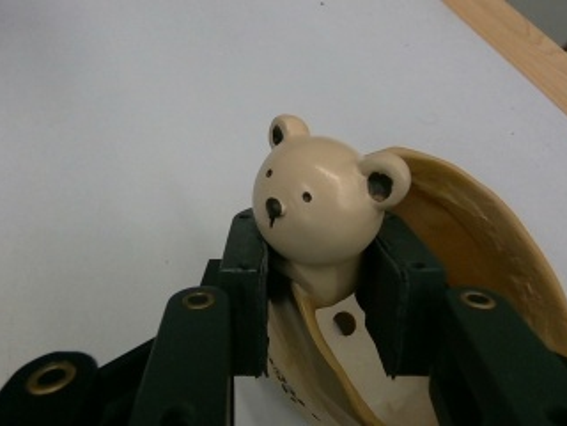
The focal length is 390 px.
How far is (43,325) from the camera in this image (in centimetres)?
15.1

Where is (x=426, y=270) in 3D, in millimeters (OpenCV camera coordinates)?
(27, 11, 73)

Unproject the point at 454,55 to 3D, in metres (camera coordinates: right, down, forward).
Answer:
(0.119, -0.110, 0.269)

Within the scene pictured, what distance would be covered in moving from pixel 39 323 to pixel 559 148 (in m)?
0.294

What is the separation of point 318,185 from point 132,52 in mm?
208

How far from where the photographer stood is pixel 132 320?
0.514 feet

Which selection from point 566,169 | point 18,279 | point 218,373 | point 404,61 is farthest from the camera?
point 404,61

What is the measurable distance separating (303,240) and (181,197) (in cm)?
12.6

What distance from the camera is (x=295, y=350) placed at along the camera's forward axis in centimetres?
8.6

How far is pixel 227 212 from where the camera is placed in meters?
0.187

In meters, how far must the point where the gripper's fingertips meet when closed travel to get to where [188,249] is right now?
0.081

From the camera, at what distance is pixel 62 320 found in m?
0.153

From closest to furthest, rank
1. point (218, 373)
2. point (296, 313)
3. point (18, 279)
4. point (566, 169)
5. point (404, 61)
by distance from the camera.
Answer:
point (218, 373) < point (296, 313) < point (18, 279) < point (566, 169) < point (404, 61)

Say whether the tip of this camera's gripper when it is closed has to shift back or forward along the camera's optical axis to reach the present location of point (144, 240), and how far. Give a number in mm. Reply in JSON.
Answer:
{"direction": "forward", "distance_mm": 62}

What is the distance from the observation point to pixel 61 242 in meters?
0.169

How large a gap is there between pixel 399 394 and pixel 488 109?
0.623ft

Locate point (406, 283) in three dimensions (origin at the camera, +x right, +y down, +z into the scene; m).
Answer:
(0.023, 0.013, 0.073)

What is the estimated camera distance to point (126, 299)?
0.161 m

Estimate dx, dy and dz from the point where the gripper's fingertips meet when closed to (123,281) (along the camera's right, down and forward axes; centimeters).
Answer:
(-7.6, 2.3, 5.1)

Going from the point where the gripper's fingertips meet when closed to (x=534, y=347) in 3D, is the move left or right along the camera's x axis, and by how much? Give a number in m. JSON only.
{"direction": "right", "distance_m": 0.031}

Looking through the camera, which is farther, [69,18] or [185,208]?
[69,18]

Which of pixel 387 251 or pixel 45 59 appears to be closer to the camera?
pixel 387 251

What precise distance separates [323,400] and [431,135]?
187mm

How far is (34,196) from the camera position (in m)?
0.178

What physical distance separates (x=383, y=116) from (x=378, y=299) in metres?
0.171

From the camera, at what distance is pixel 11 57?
21.7cm
